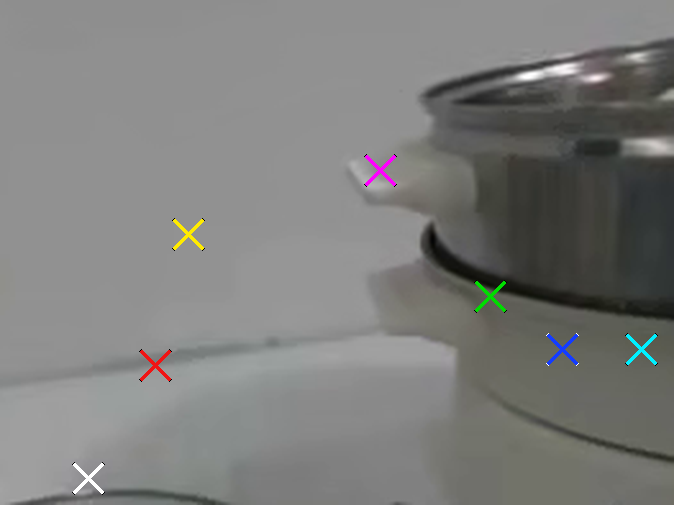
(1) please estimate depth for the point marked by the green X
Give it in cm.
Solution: ~35.7 cm
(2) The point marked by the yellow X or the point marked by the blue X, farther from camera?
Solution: The point marked by the yellow X
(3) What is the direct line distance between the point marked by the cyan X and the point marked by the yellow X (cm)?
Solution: ~44.9 cm
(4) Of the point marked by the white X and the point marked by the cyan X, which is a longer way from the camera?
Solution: The point marked by the white X
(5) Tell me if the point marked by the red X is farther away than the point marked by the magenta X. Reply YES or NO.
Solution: YES
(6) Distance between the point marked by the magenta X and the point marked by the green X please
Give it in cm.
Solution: ~7.6 cm
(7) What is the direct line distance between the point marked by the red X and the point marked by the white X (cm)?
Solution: ~19.4 cm
